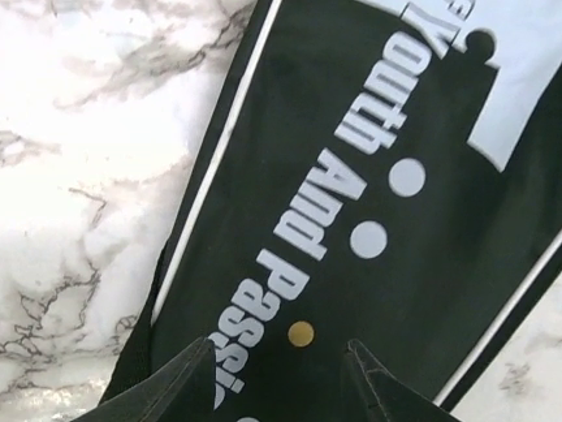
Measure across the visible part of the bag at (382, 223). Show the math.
Real size ≈ 14.3 cm
Endpoints: (221, 97), (514, 326)
Size in the image = √((514 - 221)² + (326 - 97)²) = 372 px
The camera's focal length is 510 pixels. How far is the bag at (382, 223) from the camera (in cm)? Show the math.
Depth = focal length · real size / size in the image = 510 · 14.3 / 372 = 19.6 cm
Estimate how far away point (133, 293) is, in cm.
19.9
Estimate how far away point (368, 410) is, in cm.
9.1
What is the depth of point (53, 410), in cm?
20.2
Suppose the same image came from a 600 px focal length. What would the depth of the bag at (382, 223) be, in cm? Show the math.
Depth = focal length · real size / size in the image = 600 · 14.3 / 372 = 23.1 cm
